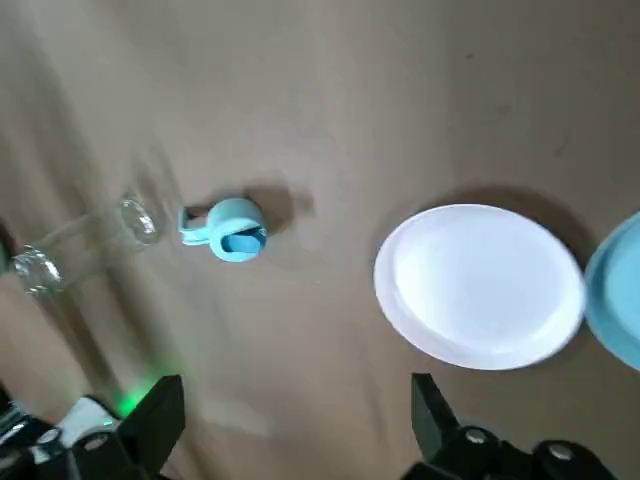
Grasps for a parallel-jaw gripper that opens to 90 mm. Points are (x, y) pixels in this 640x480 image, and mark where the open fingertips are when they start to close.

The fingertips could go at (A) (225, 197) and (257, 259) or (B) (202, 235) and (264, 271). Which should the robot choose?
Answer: A

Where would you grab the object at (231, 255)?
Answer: [[207, 209], [271, 250]]

